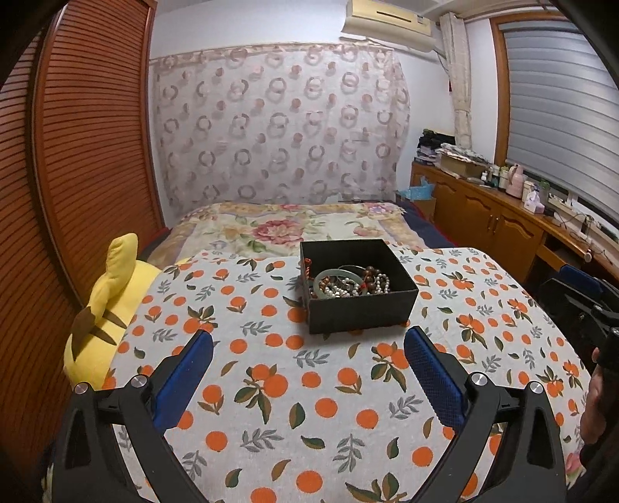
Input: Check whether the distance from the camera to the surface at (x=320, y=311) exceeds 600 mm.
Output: No.
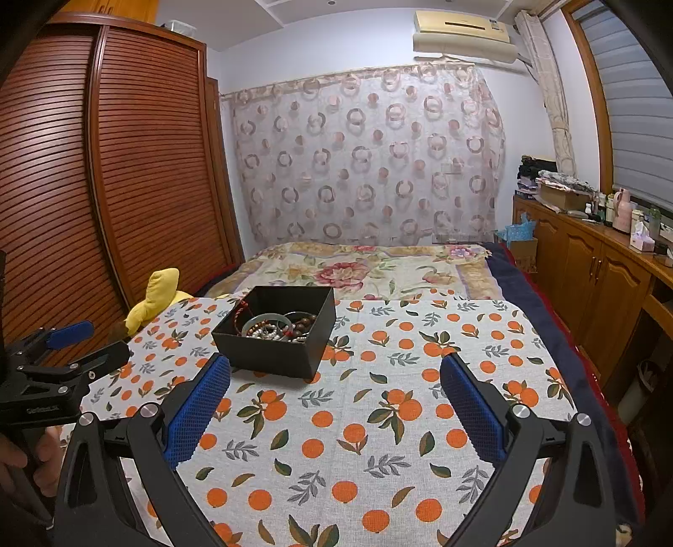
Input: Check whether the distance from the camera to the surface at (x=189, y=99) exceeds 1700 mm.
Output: No.
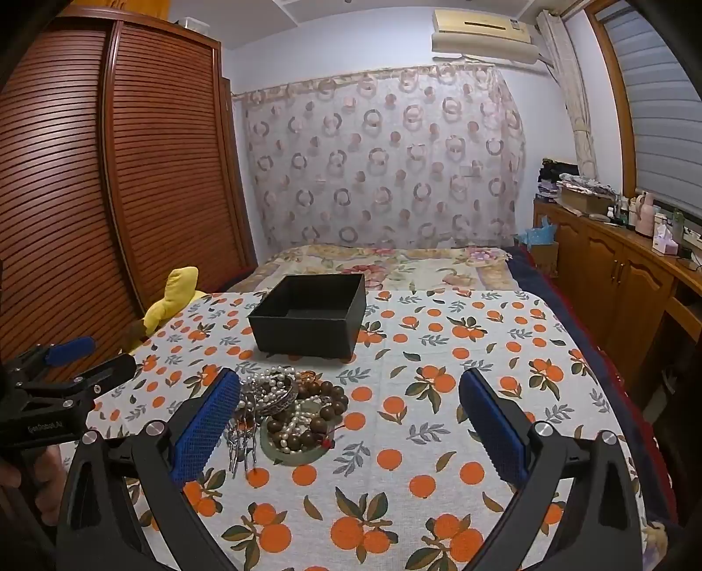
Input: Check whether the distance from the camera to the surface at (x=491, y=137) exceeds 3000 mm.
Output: No.
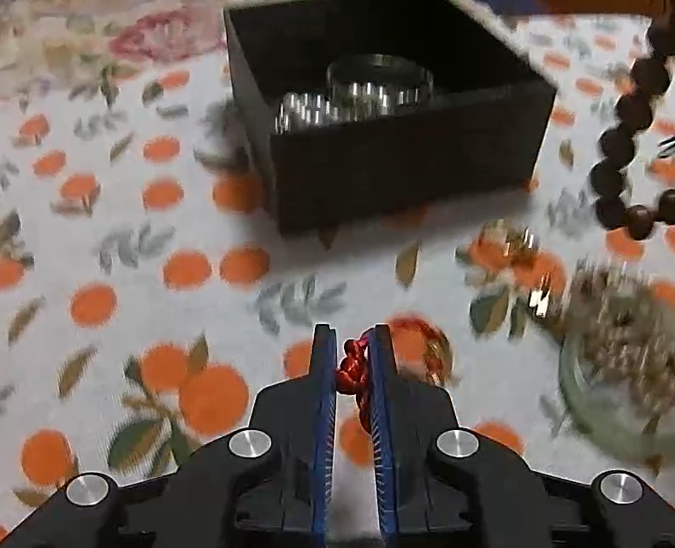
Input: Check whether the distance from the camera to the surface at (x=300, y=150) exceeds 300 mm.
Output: No.
